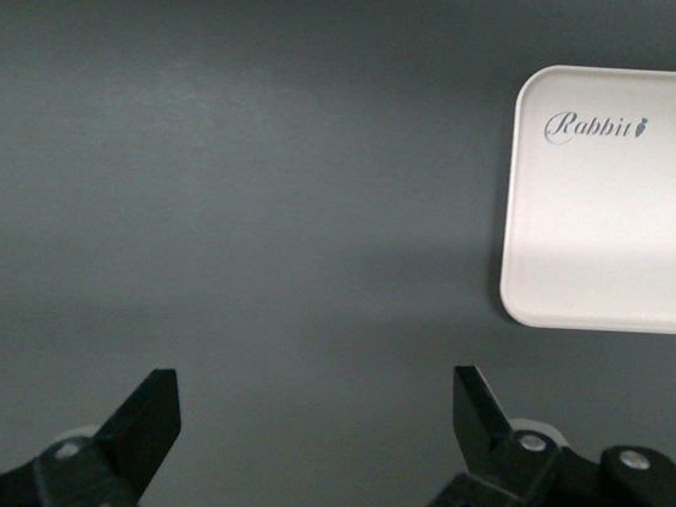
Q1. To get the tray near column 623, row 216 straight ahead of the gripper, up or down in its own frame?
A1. up

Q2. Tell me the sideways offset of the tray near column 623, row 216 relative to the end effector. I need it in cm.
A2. right: 25.2

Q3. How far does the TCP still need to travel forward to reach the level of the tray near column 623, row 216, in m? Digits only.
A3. 0.253

